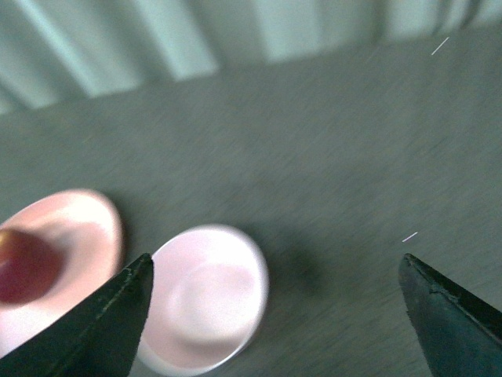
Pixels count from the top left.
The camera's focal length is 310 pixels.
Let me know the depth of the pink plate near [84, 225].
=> Its depth is about 40.3 cm.
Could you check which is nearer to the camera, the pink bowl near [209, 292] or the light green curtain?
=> Going with the pink bowl.
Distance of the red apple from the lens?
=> Maybe 33.3 cm.
